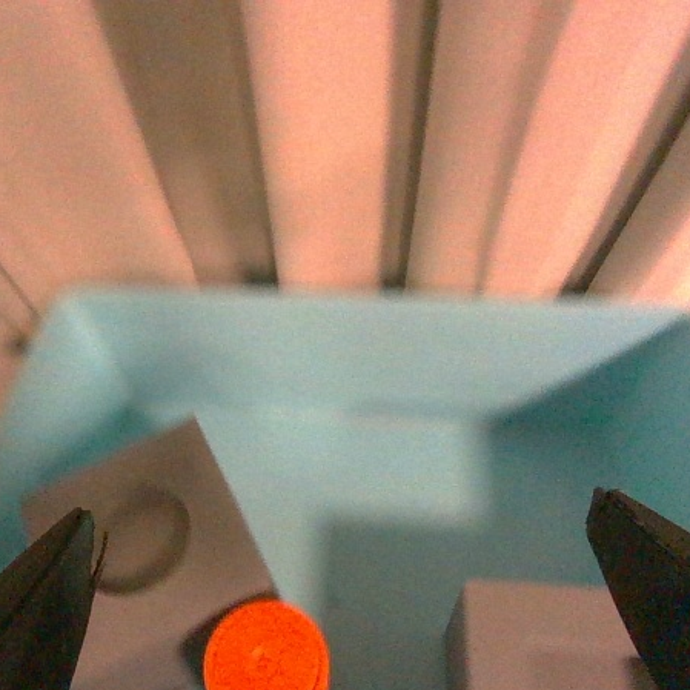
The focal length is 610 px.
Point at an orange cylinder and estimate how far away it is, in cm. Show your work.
Position in the image: (265, 664)
Edges: (203, 668), (329, 668)
Apparent span = 329 − 203 = 126 px
True span ≈ 4.6 cm
Depth = focal length × true span / apparent span = 610 × 4.6 / 126 = 22.3 cm
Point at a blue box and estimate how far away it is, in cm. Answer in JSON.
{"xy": [412, 446], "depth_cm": 36.0}
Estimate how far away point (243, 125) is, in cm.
26.3
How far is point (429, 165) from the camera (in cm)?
24.3
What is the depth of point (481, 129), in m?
0.222
